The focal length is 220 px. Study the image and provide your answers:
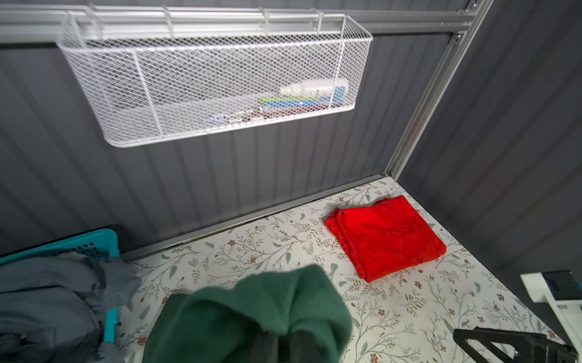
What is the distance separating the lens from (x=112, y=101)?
24.6cm

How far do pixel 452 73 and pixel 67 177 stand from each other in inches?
36.16

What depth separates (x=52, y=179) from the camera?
379 millimetres

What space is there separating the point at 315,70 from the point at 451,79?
50.3 cm

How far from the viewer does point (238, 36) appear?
349 millimetres

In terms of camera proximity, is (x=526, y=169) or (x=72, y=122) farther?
(x=526, y=169)

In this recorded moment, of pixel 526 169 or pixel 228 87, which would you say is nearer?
pixel 228 87

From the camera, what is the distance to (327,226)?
2.124 feet

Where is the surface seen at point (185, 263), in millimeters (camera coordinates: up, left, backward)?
(-189, 260, -533)

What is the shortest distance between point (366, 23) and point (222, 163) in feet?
1.33

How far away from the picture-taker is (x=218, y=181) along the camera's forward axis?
0.55m

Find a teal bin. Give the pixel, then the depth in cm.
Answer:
(68, 249), 43.1 cm

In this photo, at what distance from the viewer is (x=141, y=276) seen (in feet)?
1.64

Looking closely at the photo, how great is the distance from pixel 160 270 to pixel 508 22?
948mm

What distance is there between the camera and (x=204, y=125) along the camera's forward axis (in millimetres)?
324

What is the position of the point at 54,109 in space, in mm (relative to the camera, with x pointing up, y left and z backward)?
(102, 358, -322)

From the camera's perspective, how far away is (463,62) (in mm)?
602

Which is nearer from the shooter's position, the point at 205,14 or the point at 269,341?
the point at 269,341
